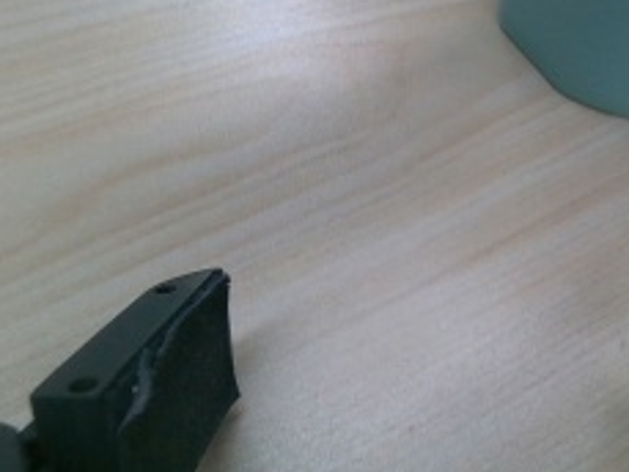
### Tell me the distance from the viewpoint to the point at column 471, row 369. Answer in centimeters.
approx. 10.9 centimeters

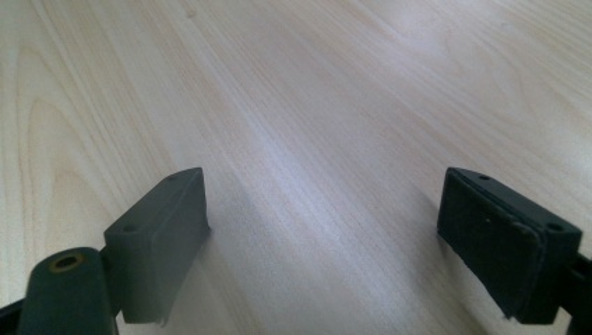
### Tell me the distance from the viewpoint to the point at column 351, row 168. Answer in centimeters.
approx. 11.4 centimeters

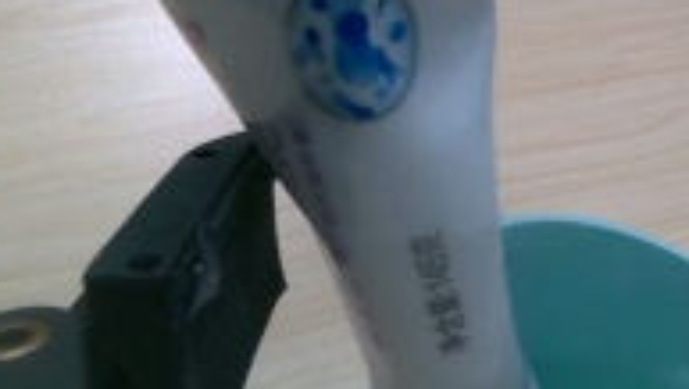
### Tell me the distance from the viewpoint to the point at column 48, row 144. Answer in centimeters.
approx. 27.3 centimeters

